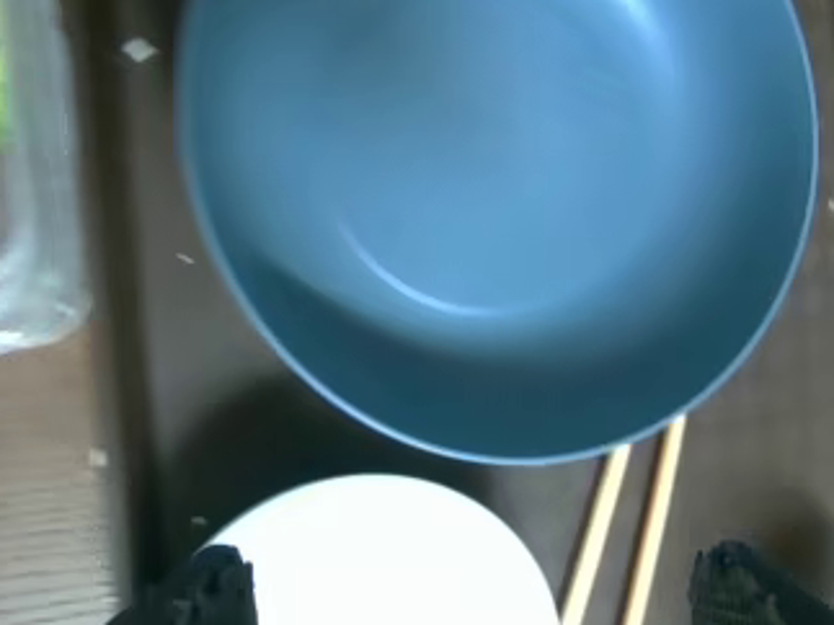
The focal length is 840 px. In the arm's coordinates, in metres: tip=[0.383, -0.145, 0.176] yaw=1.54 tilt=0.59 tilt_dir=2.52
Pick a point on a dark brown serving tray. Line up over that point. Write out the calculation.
Dark brown serving tray: pixel (791, 484)
Where the gripper would land: (261, 408)
Error right in the picture ≈ 0.207 m
Error up in the picture ≈ -0.036 m
Picture right, in the arm's axes = (cos(yaw), sin(yaw)) = (cos(1.54), sin(1.54)) = (0.031, 1.000)
Picture up, in the arm's axes = (-sin(yaw), cos(yaw)) = (-1.000, 0.031)
Move = error right × picture right + error up × picture up = 0.207 × (0.031, 1.000) + (-0.036) × (-1.000, 0.031) = (0.042, 0.206) m
New position = tip + move = (0.383, -0.145) + (0.042, 0.206) = (0.425, 0.061) m
Length of the move = √(0.042² + 0.206²) = 0.210 m
Lined up before moving (within 0.02 m)? 0.210 ≥ 0.02, so no
